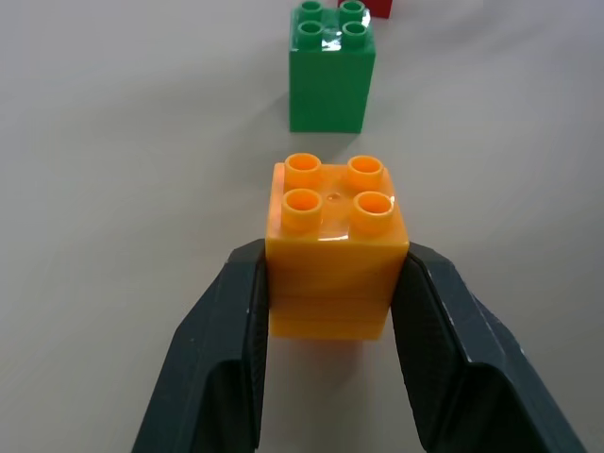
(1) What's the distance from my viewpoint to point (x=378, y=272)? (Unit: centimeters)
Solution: Somewhere near 8.7 cm.
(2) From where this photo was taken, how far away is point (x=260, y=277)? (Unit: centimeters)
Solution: I'd estimate 7.8 cm.
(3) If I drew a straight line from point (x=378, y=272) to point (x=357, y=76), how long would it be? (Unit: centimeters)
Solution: Somewhere around 10.1 cm.
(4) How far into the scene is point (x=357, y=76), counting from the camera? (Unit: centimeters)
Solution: It's 15.5 cm away.
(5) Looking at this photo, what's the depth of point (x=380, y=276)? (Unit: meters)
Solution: The camera is 0.087 m from point (x=380, y=276).
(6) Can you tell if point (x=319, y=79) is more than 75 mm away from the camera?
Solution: Yes.
